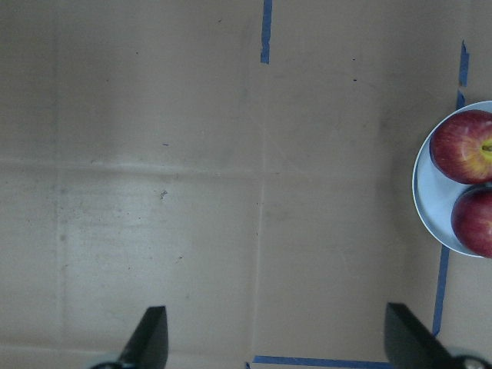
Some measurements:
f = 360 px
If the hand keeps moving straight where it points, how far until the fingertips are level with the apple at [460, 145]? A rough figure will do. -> Approximately 8 inches.
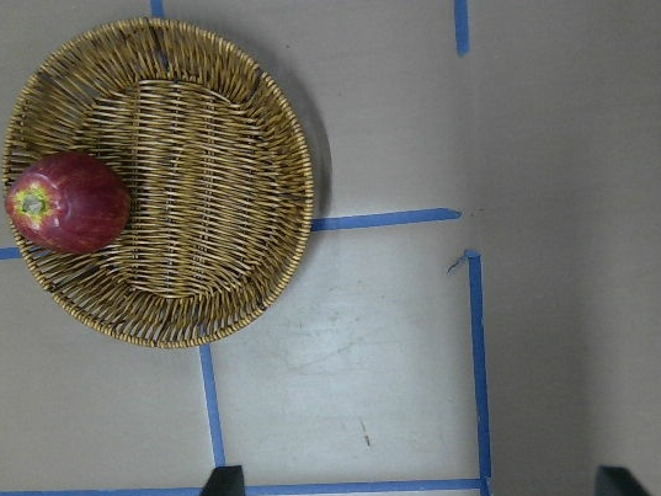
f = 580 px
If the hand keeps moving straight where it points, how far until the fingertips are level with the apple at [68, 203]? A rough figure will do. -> Approximately 10 inches.
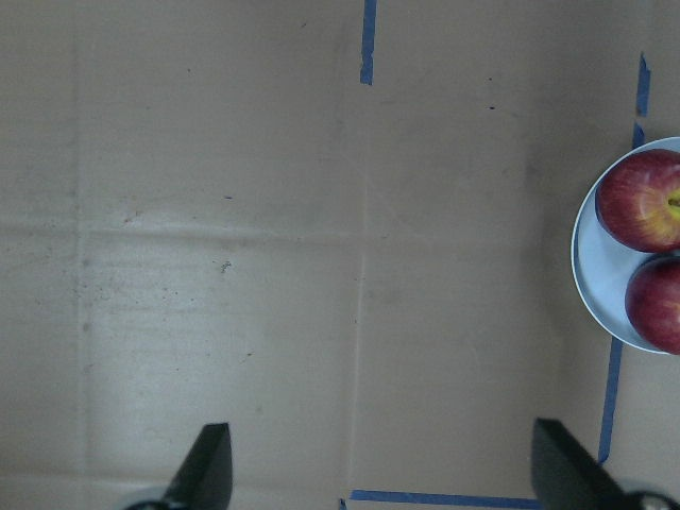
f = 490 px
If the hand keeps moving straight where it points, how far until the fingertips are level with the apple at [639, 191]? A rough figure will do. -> Approximately 8 inches.
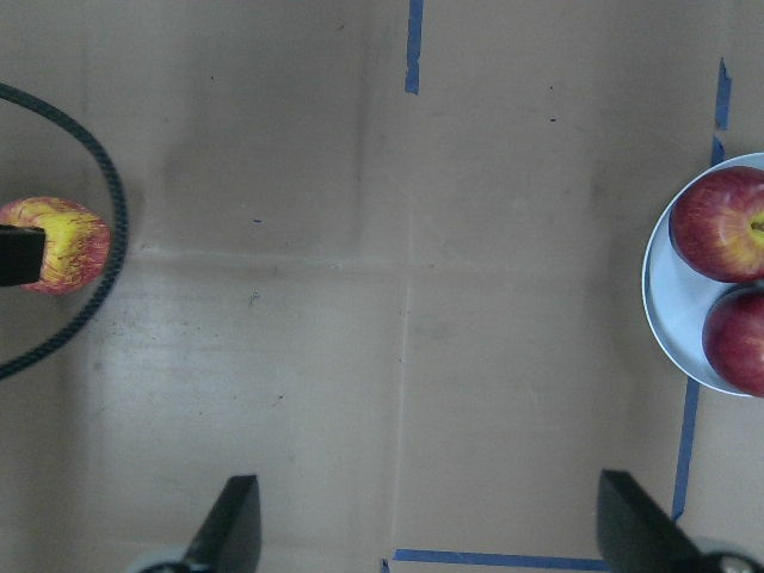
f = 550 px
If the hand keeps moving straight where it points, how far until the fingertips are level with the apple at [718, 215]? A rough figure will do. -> Approximately 8 inches.
